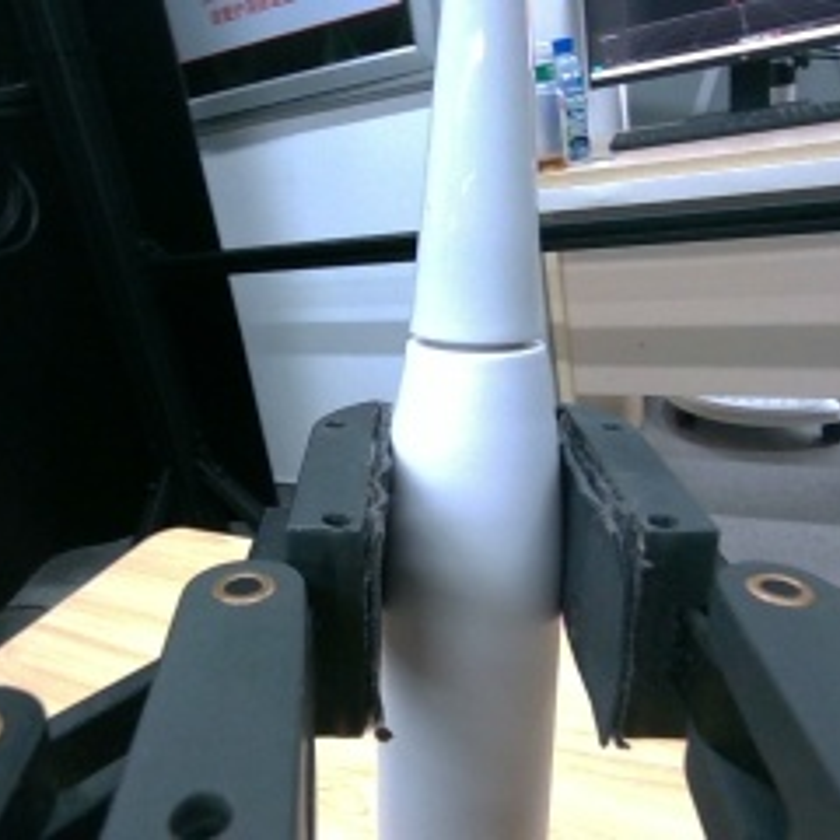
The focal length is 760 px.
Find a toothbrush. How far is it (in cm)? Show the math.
Location: (470, 509)
Opposite edges: (395, 418), (556, 422)
Span in the image = sqrt((556 - 395)^2 + (422 - 418)^2) = 161 px
Physical span ≈ 2.0 cm
Depth = focal length * physical span / span in the image = 760 * 2.0 / 161 = 9.4 cm
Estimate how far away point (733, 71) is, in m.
1.454
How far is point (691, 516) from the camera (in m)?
0.075
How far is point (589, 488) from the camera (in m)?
0.089
